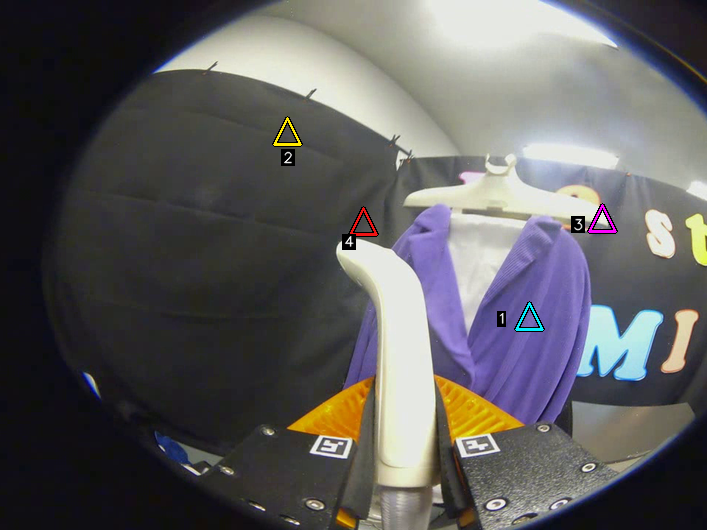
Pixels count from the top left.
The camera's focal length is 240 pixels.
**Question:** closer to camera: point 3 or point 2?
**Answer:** I'd say point 3.

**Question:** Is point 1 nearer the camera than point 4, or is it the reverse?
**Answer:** Point 1, I think.

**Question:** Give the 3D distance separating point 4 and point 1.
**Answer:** Straight line: 0.912 metres.

